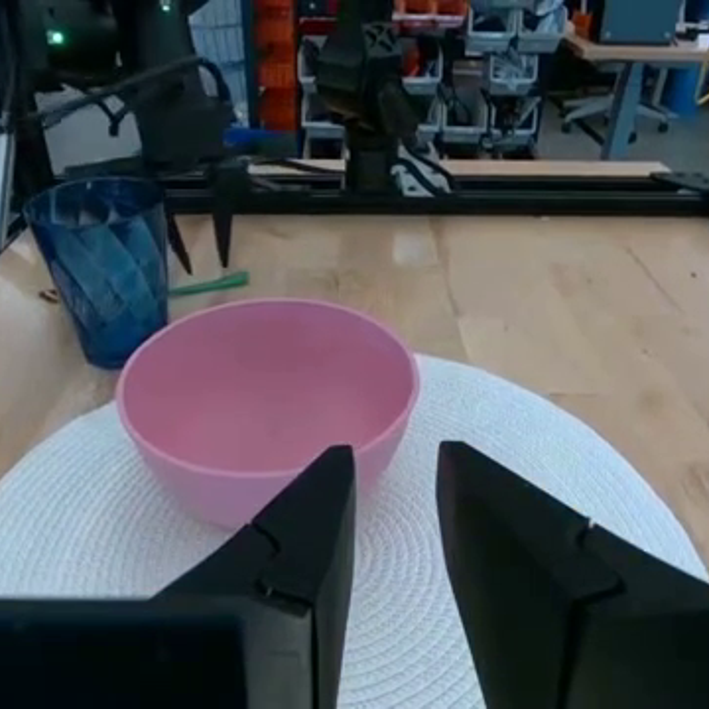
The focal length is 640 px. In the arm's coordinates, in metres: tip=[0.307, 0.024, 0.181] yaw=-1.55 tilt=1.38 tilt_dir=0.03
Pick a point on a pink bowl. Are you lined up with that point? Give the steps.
Pink bowl: pixel (270, 381)
Going straight down, the gripper lands: below the picture
Gap right in the picture ≈ -0.053 m
Gap up in the picture ≈ 0.244 m
Picture right, in the arm's axes = (cos(yaw), sin(yaw)) = (cos(-1.55), sin(-1.55)) = (0.021, -1.000)
Picture up, in the arm's axes = (-sin(yaw), cos(yaw)) = (1.000, 0.021)
Move = gap right × picture right + gap up × picture up = -0.053 × (0.021, -1.000) + 0.244 × (1.000, 0.021) = (0.243, 0.058) m
Goal = tip + move = (0.307, 0.024) + (0.243, 0.058) = (0.550, 0.082) m
Length of the move = √(0.243² + 0.058²) = 0.250 m
Lined up (within 0.02 m)? 0.250 ≥ 0.02, so no
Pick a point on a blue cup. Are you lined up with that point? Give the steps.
Blue cup: pixel (103, 298)
Going straight down, the gripper lands: below the picture
Gap right in the picture ≈ -0.166 m
Gap up in the picture ≈ 0.297 m
Picture right, in the arm's axes = (cos(yaw), sin(yaw)) = (cos(-1.55), sin(-1.55)) = (0.021, -1.000)
Picture up, in the arm's axes = (-sin(yaw), cos(yaw)) = (1.000, 0.021)
Move = gap right × picture right + gap up × picture up = -0.166 × (0.021, -1.000) + 0.297 × (1.000, 0.021) = (0.294, 0.172) m
Goal = tip + move = (0.307, 0.024) + (0.294, 0.172) = (0.601, 0.196) m
Length of the move = √(0.294² + 0.172²) = 0.341 m
Lined up (within 0.02 m)? 0.341 ≥ 0.02, so no
